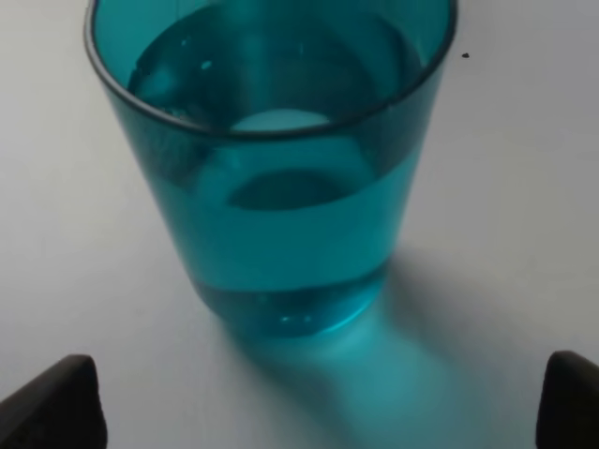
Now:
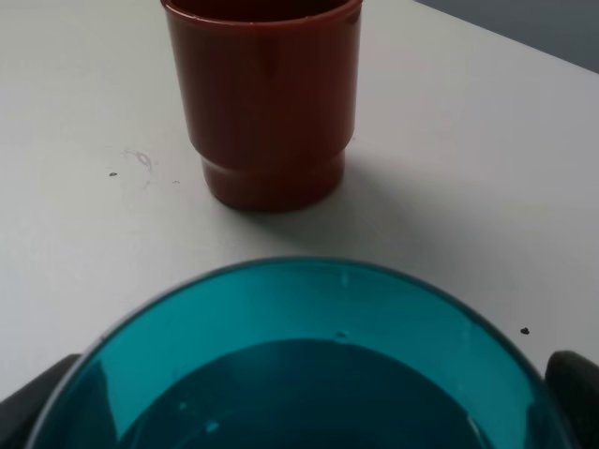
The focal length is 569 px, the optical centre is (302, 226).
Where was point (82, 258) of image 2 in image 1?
[71, 18]
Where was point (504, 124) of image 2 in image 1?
out of view
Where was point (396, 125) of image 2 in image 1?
out of view
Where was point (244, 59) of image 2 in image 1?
out of view
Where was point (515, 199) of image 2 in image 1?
out of view
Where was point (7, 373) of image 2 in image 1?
[24, 108]
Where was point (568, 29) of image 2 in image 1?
out of view
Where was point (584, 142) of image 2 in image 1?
out of view
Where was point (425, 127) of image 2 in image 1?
out of view
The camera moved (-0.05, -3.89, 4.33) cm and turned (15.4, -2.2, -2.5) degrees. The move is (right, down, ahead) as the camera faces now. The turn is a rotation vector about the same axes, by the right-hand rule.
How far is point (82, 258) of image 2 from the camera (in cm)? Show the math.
In image 1: (71, 18)
Lens distortion: small
Without the rotation = (71, 18) rotated by (-15.4, 2.2, 2.5) degrees = (114, 173)
Parallax in y = 173 - 258 = -85 px
Pixels from centre = 173 - 226 = -53 px
Depth = (focal length * move down - pixels from centre * move ahead) / parallax = (569 * (-3.89) - (-53) * 4.33) / (-85) = (-2213.41 - (-229.49)) / (-85) = -1983.92 / (-85) = 23.3 cm
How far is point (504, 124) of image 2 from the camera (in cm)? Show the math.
In image 1: out of view, so can't triangulate
Depth: about 31.5 cm
